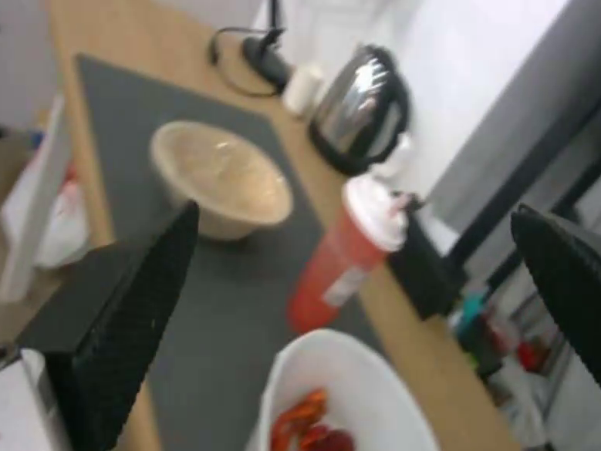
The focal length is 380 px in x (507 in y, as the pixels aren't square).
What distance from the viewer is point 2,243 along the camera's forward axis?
1.22 m

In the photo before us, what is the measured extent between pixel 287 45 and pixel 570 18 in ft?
2.68

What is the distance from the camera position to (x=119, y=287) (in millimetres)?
83

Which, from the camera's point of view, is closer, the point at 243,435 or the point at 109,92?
the point at 243,435

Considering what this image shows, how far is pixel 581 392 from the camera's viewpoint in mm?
2677

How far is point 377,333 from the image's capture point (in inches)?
26.02

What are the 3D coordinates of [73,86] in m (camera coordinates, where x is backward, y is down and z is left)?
(-0.547, -0.149, 0.321)

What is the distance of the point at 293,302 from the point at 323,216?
255 mm

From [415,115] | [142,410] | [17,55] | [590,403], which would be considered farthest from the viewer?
[590,403]

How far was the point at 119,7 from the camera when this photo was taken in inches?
29.36

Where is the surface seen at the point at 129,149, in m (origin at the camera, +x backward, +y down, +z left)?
(-0.543, -0.082, 0.241)

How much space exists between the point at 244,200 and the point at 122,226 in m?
0.18

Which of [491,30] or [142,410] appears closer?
[142,410]

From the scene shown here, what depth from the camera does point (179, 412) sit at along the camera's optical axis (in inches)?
15.06

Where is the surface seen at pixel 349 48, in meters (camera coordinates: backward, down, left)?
(-1.062, -0.382, -0.143)

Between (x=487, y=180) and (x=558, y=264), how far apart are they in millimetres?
940

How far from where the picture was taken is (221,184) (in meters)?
0.58

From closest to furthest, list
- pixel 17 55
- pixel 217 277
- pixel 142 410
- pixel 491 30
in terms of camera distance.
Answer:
pixel 142 410, pixel 217 277, pixel 491 30, pixel 17 55

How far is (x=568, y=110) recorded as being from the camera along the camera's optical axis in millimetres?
746

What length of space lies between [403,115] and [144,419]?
0.70m

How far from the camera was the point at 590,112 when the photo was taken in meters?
0.72

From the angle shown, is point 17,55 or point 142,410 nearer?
point 142,410

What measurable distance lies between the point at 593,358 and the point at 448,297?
27.45 inches
